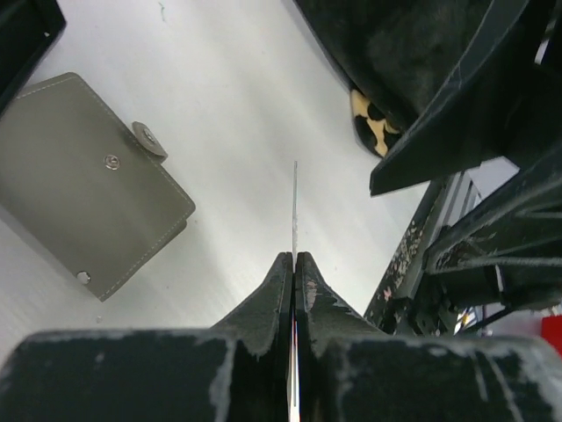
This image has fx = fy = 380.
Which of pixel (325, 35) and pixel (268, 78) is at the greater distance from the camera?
Pixel (325, 35) sits farther back.
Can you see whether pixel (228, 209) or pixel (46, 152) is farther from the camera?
Pixel (228, 209), I'd say.
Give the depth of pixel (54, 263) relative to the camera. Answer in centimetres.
Pixel (54, 263) sits about 19 centimeters away.
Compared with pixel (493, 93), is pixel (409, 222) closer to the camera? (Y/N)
N
